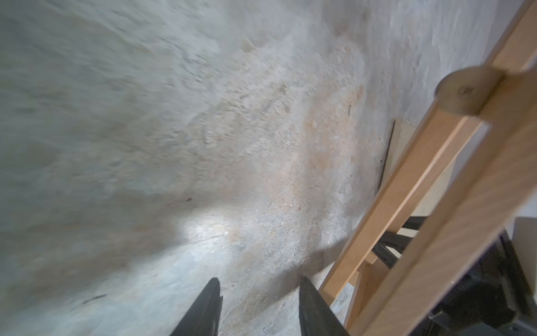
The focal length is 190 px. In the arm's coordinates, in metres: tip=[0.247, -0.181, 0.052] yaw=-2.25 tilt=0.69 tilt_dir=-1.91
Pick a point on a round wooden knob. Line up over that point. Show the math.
Round wooden knob: at (465, 90)
Spot straight below the gripper: (224, 241)
Offset right in the image: about 0.069 m
Offset up in the image: about 0.085 m
Image right, in the arm's axes = (cos(yaw), sin(yaw)) = (cos(-2.25), sin(-2.25)) = (-0.628, -0.778)
Image up, in the arm's axes = (-sin(yaw), cos(yaw)) = (0.778, -0.628)
Move = offset right * image right + offset up * image up = 0.069 * (-0.628, -0.778) + 0.085 * (0.778, -0.628) = (0.023, -0.107) m
Goal = tip + move = (0.247, -0.181) + (0.023, -0.107) = (0.270, -0.288) m
Distance to move = sqrt(0.023^2 + (-0.107)^2) = 0.109 m
Lined up before the move (within 0.02 m)? 0.109 >= 0.02, so no
